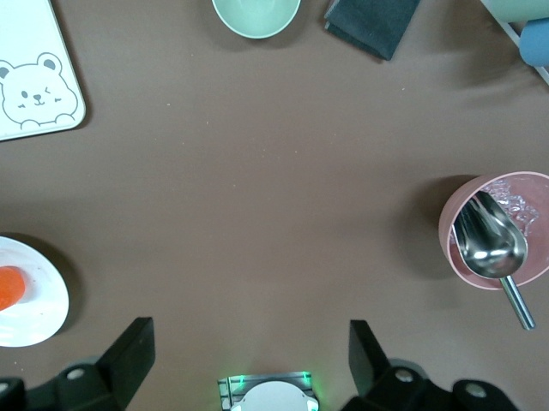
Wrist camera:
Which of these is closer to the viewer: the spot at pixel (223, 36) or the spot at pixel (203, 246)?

the spot at pixel (223, 36)

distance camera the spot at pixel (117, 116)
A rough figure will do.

approx. 53 cm

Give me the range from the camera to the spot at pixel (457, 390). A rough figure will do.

approx. 10 cm

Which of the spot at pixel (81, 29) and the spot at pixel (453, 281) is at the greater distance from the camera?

the spot at pixel (453, 281)

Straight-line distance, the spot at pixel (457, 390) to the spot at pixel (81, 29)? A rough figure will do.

approx. 61 cm

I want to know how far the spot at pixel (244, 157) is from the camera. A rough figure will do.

approx. 55 cm

